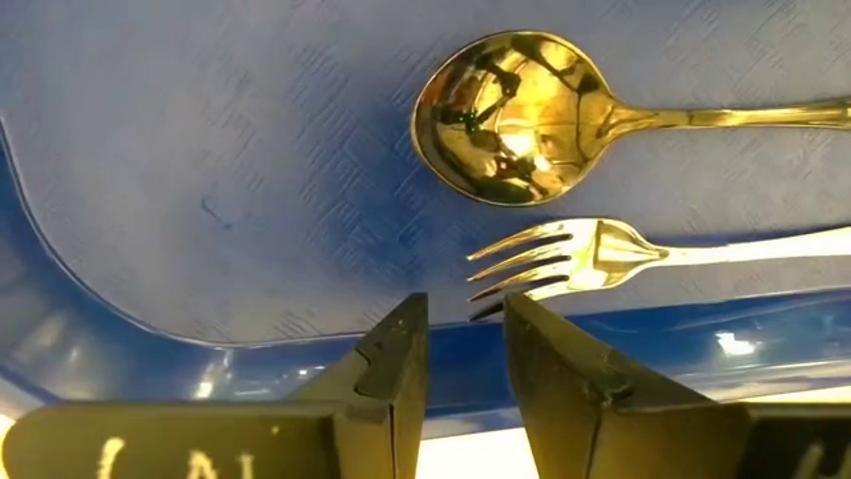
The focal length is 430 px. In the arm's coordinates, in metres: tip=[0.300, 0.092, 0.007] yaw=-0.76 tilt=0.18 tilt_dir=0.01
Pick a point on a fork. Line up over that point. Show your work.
Fork: at (601, 253)
Where the gripper would land: (461, 305)
Gap right in the picture ≈ 0.037 m
Gap up in the picture ≈ 0.015 m
Picture right, in the arm's axes = (cos(yaw), sin(yaw)) = (cos(-0.76), sin(-0.76)) = (0.725, -0.689)
Picture up, in the arm's axes = (-sin(yaw), cos(yaw)) = (0.689, 0.725)
Move = gap right × picture right + gap up × picture up = 0.037 × (0.725, -0.689) + 0.015 × (0.689, 0.725) = (0.037, -0.015) m
New position = tip + move = (0.300, 0.092) + (0.037, -0.015) = (0.337, 0.077) m
Distance to move = √(0.037² + (-0.015)²) = 0.040 m
Lined up already (within 0.02 m)? 0.040 ≥ 0.02, so no
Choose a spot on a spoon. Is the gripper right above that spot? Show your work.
Spoon: at (519, 120)
Where the gripper would land: (461, 305)
Gap right in the picture ≈ 0.011 m
Gap up in the picture ≈ 0.049 m
Picture right, in the arm's axes = (cos(yaw), sin(yaw)) = (cos(-0.76), sin(-0.76)) = (0.725, -0.689)
Picture up, in the arm's axes = (-sin(yaw), cos(yaw)) = (0.689, 0.725)
Move = gap right × picture right + gap up × picture up = 0.011 × (0.725, -0.689) + 0.049 × (0.689, 0.725) = (0.042, 0.028) m
New position = tip + move = (0.300, 0.092) + (0.042, 0.028) = (0.342, 0.120) m
Distance to move = √(0.042² + 0.028²) = 0.050 m
Lined up (within 0.02 m)? 0.050 ≥ 0.02, so no
